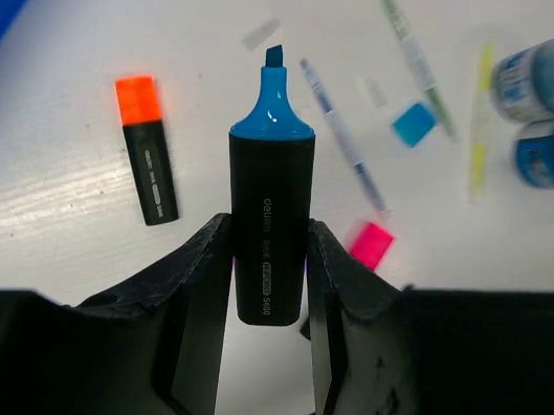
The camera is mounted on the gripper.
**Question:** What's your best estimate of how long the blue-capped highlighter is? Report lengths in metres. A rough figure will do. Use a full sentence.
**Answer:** Measured along its longest side, the blue-capped highlighter is about 0.10 m.

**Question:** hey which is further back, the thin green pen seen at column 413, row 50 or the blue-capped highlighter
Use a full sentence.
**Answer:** Comparing the thin green pen seen at column 413, row 50 with the blue-capped highlighter, the object at greater depth is the thin green pen.

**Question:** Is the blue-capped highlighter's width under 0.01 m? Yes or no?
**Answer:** no

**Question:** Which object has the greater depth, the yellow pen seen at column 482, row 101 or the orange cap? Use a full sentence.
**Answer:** Comparing the yellow pen seen at column 482, row 101 with the orange cap, the object at greater depth is the yellow pen.

